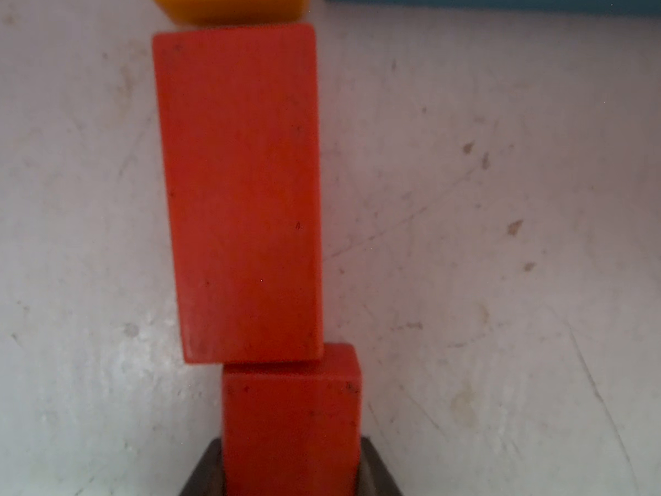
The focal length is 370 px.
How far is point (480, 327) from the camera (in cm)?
9.1
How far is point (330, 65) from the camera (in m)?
0.079
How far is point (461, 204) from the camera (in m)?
0.085
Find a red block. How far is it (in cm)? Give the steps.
Location: (285, 471)
Endpoints: (223, 461), (358, 461)
Apparent size = 358 - 223 = 135 px
Real size ~ 2.8 cm
Depth = focal length * real size / apparent size = 370 * 2.8 / 135 = 7.7 cm
